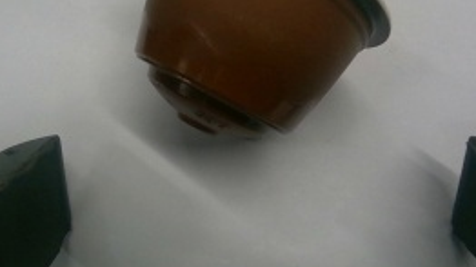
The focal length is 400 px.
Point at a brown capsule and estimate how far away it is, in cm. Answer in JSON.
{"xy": [258, 26], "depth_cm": 6.6}
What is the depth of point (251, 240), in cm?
9.5
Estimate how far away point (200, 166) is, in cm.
10.1
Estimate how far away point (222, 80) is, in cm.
6.8
